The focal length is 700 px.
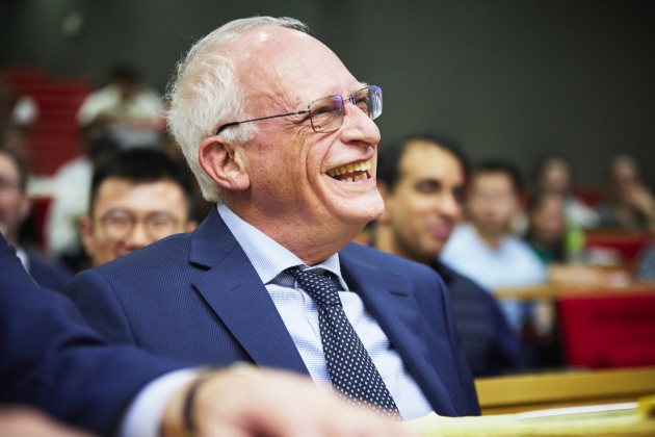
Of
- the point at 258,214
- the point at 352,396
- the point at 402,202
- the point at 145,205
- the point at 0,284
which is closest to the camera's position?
the point at 0,284

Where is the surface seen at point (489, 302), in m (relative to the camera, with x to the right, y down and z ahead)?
(0.56, 0.29, 2.43)

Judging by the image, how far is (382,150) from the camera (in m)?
2.83

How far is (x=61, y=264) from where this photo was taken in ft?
12.6

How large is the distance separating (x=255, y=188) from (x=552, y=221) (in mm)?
3684

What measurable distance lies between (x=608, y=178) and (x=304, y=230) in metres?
5.86

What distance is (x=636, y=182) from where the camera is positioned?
22.0 ft

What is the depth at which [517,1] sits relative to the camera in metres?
7.72

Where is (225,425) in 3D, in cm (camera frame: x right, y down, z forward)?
(-7, 15, 51)

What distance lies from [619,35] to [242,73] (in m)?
7.74

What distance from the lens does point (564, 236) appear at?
4.75 metres

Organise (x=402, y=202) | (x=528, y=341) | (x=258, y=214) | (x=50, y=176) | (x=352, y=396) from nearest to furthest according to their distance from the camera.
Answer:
(x=352, y=396) → (x=258, y=214) → (x=402, y=202) → (x=528, y=341) → (x=50, y=176)

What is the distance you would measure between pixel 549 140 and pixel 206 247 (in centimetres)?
715

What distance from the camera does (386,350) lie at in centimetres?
138

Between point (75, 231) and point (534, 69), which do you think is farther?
point (534, 69)

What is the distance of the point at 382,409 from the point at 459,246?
2657 millimetres

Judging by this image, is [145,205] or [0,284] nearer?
[0,284]

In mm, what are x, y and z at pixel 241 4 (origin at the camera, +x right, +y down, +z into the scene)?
(-966, -2406, 7914)

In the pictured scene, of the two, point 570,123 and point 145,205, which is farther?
point 570,123

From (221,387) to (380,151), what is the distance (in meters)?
2.42

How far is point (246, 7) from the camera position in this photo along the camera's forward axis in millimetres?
7883

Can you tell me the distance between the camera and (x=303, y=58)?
4.62ft

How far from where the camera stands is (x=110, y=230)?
78.1 inches
